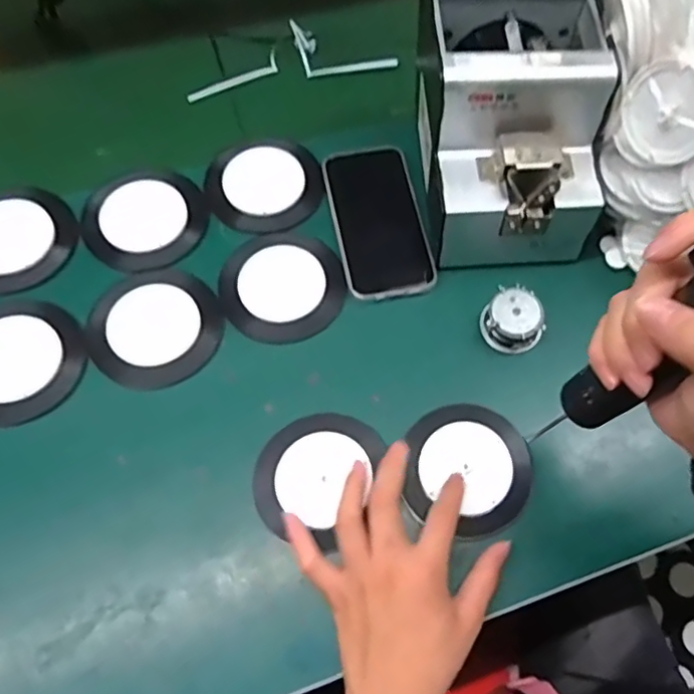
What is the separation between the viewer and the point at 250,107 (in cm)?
62.3

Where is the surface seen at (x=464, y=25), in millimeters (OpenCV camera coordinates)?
(92, -245, 475)

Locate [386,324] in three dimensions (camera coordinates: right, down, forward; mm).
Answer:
(33, -17, 492)

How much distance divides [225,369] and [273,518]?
12.8 cm

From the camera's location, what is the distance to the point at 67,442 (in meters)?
0.477

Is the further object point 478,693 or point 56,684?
point 478,693

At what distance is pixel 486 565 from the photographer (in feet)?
1.288

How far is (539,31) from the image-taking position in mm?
475

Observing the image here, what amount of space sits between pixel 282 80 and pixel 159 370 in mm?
326

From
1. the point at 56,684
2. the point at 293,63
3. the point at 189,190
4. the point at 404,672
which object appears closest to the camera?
the point at 404,672

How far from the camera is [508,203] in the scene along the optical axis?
447 millimetres

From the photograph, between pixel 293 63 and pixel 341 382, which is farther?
pixel 293 63

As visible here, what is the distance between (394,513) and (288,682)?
13.0 cm

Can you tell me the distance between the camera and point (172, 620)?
0.418 m

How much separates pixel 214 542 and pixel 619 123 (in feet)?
1.391

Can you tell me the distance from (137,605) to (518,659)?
1.337ft

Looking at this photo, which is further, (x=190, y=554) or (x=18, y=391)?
(x=18, y=391)

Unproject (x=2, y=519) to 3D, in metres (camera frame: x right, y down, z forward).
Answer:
(-0.238, 0.123, 0.457)

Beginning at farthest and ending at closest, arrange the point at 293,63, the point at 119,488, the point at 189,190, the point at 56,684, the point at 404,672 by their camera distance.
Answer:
the point at 293,63
the point at 189,190
the point at 119,488
the point at 56,684
the point at 404,672

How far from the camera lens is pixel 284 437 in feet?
1.524

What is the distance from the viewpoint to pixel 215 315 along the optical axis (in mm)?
509

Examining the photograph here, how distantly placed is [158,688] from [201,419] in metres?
0.185

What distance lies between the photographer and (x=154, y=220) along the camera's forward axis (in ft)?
1.801
